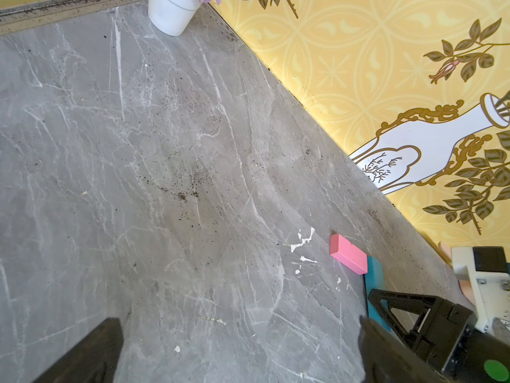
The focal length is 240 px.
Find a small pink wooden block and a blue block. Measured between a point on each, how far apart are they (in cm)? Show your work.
Small pink wooden block: at (348, 254), depth ≈ 33.2 cm
Blue block: at (375, 281), depth ≈ 33.6 cm
Gap across the image ≈ 5.3 cm
Depth gap = 33.6 − 33.2 = 0.4 cm
Distance = √(gap across the image² + depth gap²) = √(5.3² + 0.4²) = 5.3 cm
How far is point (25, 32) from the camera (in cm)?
22.5
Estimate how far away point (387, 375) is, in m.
0.078
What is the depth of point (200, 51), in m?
0.358
